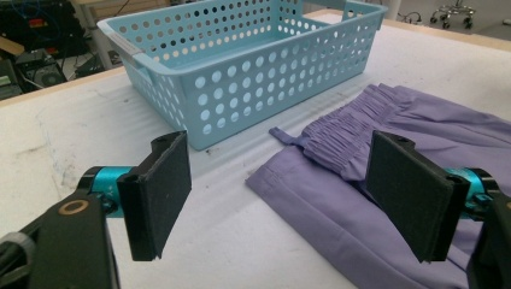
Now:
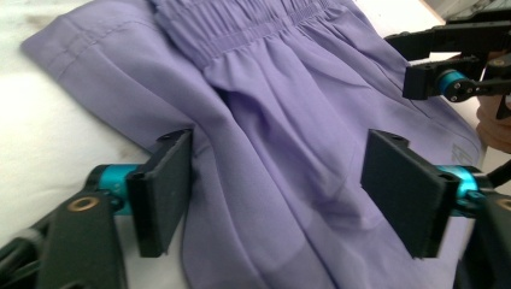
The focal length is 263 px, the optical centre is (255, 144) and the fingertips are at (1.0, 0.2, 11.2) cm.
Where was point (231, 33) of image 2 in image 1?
[347, 147]
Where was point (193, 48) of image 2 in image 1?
[330, 163]
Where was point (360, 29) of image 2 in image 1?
[432, 105]
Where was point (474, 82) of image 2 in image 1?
out of view
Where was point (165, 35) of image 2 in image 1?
[311, 160]
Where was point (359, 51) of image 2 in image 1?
[438, 121]
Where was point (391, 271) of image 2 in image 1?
out of view
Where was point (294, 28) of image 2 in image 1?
[382, 126]
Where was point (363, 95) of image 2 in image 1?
[454, 153]
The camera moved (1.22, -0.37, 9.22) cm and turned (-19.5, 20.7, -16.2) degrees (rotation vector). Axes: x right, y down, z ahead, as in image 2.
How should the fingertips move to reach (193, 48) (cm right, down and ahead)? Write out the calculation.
In image 1: (330, 163)
Lens distortion: small
With the camera's turn undone = (330, 163) rotated by (19.5, -20.7, 16.2) degrees = (239, 80)
Parallax in x = 239 - 193 = 46 px
Pixels from centre = 239 - 255 = -16 px
Depth = (focal length * move right - pixels from centre * move ahead) / parallax = (263 * 1.22 - (-16) * 9.22) / 46 = (320.86 - (-147.52)) / 46 = 468.38 / 46 = 10.2 cm
Right of the camera = (x - centre x) * depth / focal length = (193 - 255) * 10.2 / 263 = -2.4 cm
Down from the camera = (y - centre y) * depth / focal length = (48 - 144) * 10.2 / 263 = -3.7 cm
From the fingertips = (right, down, depth) - fingertips = (-2.4, -3.7, 10.2) - (1.0, 0.2, 11.2) = (-3.4, -3.9, -1.0) cm
Would closing now pinch that exact spot? no
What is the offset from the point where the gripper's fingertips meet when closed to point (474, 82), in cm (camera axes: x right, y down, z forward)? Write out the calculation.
In image 1: out of view, so can't triangulate
Depth by eye ≈ 15.7 cm
Right of the camera ≈ 13.2 cm
Down from the camera ≈ -3.8 cm
From the fingertips = (right, down, depth) - fingertips = (13.2, -3.8, 15.7) - (1.0, 0.2, 11.2) = (12.2, -4.0, 4.5) cm
Would closing now pinch that exact spot? no
